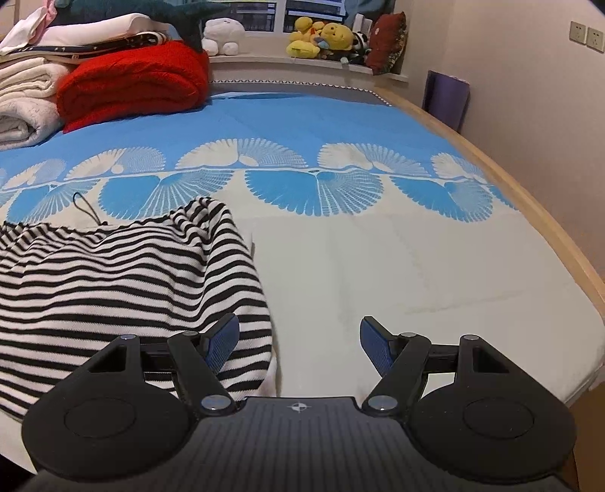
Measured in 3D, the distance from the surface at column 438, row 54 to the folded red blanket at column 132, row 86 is 1409 mm.
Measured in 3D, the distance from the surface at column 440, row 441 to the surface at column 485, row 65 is 1436 mm.
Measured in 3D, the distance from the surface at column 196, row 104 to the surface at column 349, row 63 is 863 mm.
